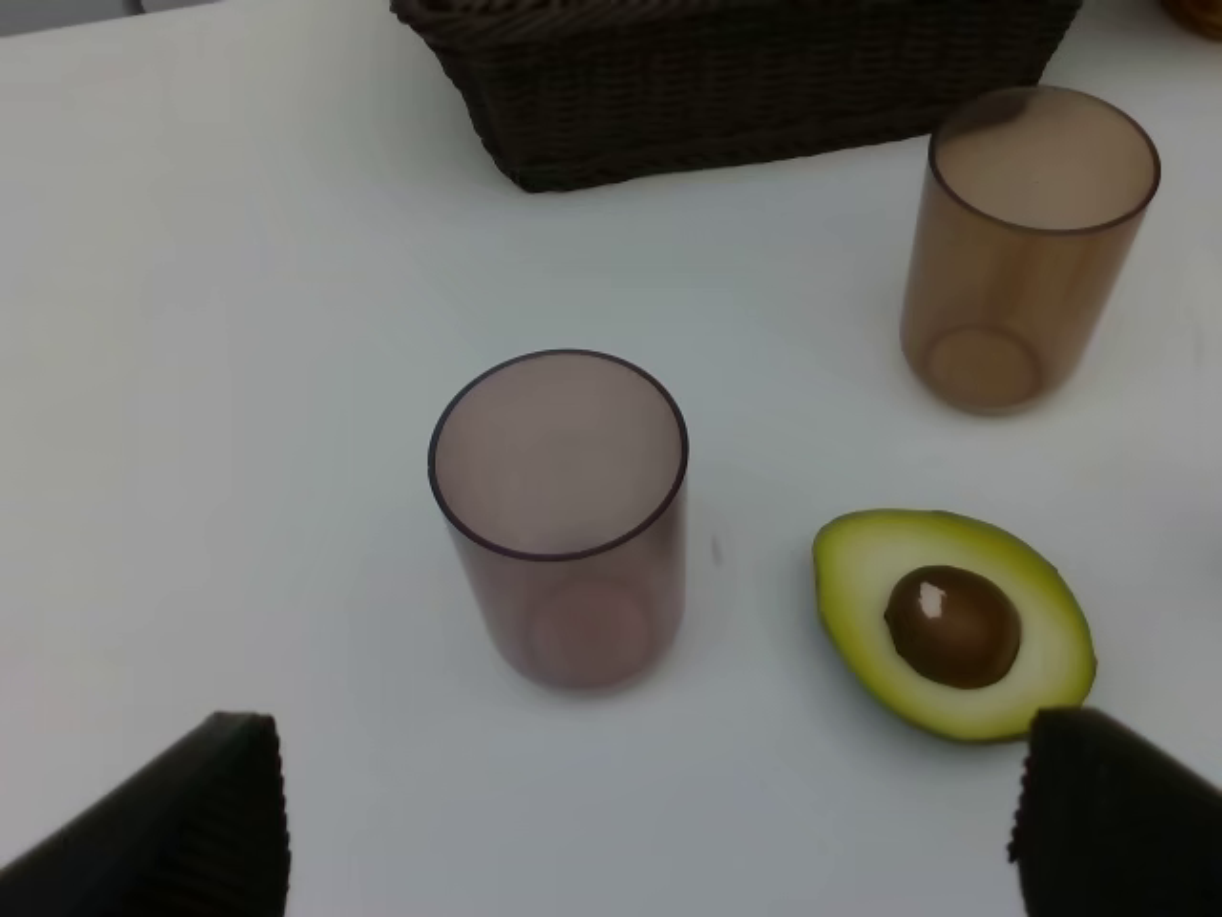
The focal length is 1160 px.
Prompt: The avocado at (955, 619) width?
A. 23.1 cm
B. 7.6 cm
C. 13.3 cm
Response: B.

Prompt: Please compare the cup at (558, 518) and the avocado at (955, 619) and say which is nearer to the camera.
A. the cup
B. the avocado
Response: B.

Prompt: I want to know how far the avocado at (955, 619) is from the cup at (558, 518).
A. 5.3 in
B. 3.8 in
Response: A.

